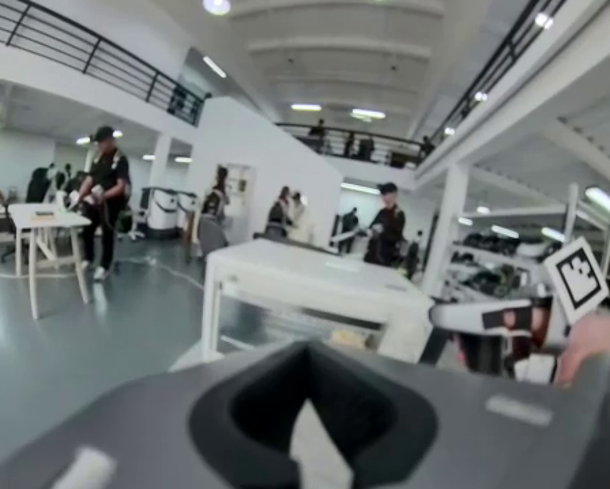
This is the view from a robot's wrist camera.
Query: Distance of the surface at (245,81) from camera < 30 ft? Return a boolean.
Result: true
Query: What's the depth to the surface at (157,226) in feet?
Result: 11.6
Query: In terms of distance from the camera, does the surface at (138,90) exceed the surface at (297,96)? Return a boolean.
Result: false
